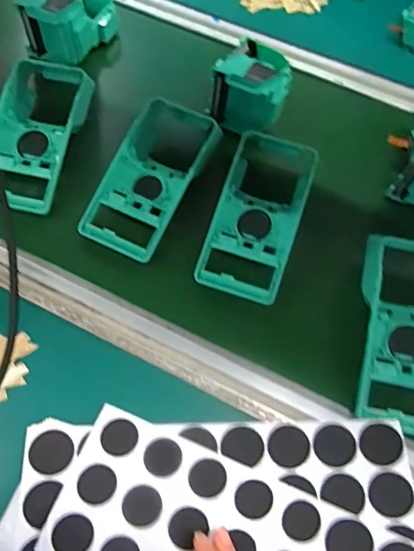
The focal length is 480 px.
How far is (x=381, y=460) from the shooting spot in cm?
38.2

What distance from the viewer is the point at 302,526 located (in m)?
0.35

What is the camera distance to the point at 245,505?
0.35m

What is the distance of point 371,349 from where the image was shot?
1.433ft

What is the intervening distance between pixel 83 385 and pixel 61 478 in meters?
0.08

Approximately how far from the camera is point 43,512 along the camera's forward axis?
1.097 ft

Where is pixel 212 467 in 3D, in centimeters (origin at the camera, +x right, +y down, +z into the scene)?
(0.3, 14.9, 36.1)

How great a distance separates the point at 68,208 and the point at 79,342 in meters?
0.16

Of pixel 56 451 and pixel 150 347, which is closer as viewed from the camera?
pixel 56 451

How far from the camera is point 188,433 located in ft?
1.23

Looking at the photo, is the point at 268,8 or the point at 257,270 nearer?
the point at 257,270

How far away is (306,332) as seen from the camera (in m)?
0.49

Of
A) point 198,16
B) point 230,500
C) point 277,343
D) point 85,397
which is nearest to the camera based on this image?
point 230,500

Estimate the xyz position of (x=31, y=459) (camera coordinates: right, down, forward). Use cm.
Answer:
(-13.8, 14.4, 35.3)

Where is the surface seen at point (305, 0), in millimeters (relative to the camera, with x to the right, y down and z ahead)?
(137, -392, 716)

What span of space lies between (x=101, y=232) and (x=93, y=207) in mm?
27

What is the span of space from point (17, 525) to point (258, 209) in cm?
35.9

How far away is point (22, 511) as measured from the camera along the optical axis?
336 millimetres

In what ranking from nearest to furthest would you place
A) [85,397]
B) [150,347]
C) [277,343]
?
[85,397]
[150,347]
[277,343]

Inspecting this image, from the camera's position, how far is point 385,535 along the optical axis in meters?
0.35

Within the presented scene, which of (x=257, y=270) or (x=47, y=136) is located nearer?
(x=257, y=270)

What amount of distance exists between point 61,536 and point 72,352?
0.15 metres

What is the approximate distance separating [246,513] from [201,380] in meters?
0.12
